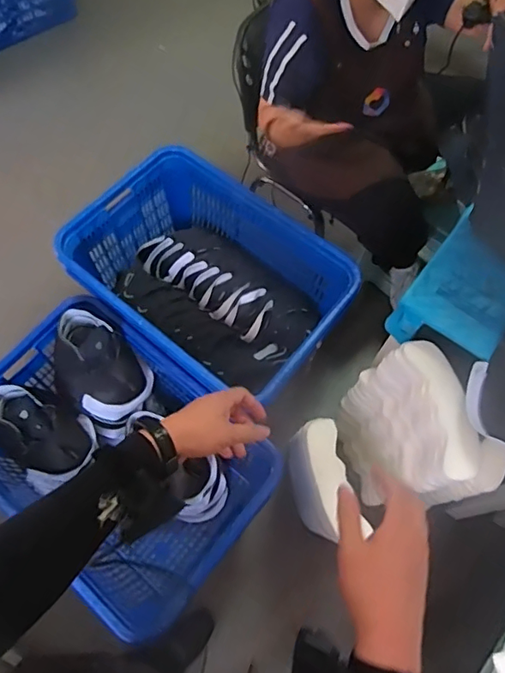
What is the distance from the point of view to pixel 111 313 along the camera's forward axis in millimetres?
1342

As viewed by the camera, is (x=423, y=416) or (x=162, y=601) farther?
(x=162, y=601)

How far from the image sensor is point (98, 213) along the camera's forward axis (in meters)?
1.49

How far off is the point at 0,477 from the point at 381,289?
1.28 m

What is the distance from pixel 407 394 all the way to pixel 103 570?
37.15 inches

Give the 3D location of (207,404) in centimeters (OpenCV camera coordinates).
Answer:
(-5.2, 7.7, 60.5)

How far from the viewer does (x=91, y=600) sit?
1179mm

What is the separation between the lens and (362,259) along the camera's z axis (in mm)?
1814

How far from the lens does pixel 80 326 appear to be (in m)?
1.37

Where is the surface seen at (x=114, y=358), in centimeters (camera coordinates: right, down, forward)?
(-36.9, 5.5, 137.3)

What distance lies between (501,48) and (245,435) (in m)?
0.71

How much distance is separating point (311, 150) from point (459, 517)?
1.21 m

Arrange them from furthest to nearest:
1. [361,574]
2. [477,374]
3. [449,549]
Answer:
[449,549] > [477,374] > [361,574]

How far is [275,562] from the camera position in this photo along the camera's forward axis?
1544mm

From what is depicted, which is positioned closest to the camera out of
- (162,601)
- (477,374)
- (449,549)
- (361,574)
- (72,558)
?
(361,574)

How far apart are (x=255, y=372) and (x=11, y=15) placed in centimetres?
213.4

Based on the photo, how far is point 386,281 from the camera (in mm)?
1725

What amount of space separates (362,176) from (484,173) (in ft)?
1.61

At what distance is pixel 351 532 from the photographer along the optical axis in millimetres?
474

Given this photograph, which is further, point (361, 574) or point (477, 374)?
point (477, 374)

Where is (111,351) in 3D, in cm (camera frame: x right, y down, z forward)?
(-37.4, 3.6, 136.6)

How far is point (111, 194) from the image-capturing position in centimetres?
149.1
